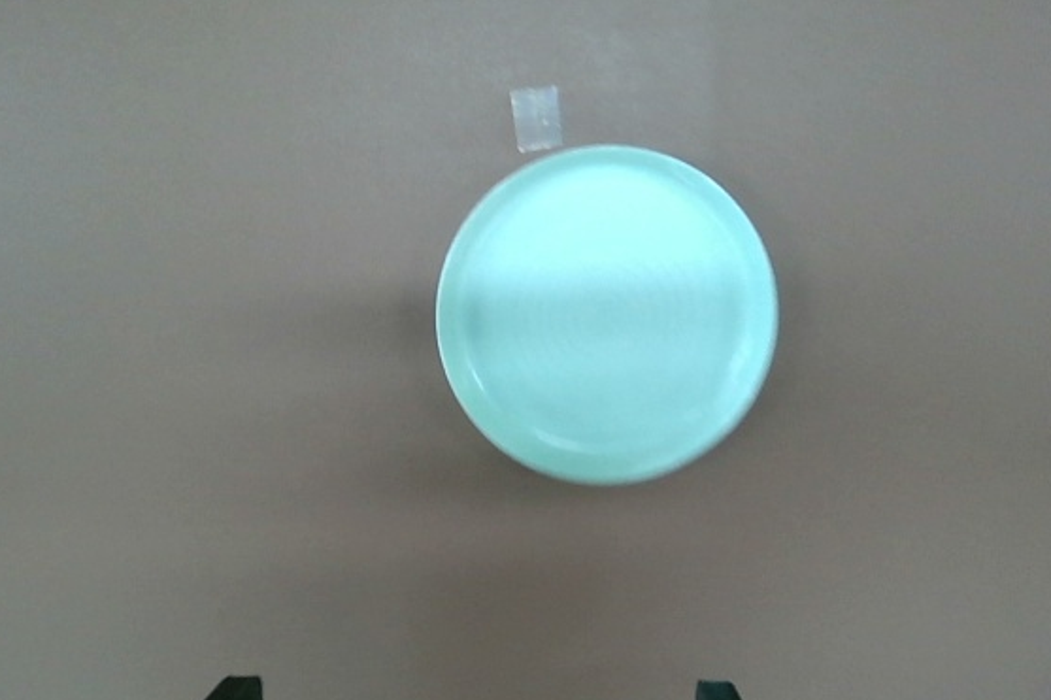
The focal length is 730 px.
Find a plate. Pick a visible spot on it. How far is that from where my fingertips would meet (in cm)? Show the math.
Where the fingertips would meet: at (480, 696), depth ~ 16.4 cm
Plate: at (606, 293), depth ~ 40.6 cm
Ahead = object depth - fingertip depth = 40.6 - 16.4 = 24.2 cm
Right of the fingertips ~ 5.5 cm
Down from the fingertips ~ -13.2 cm
Distance = sqrt(ahead**2 + right**2 + down**2) = sqrt(24.2**2 + 5.5**2 + (-13.2)**2) = 28.1 cm
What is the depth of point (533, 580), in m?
0.462
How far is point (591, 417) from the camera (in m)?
0.428
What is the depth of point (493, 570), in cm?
46.0
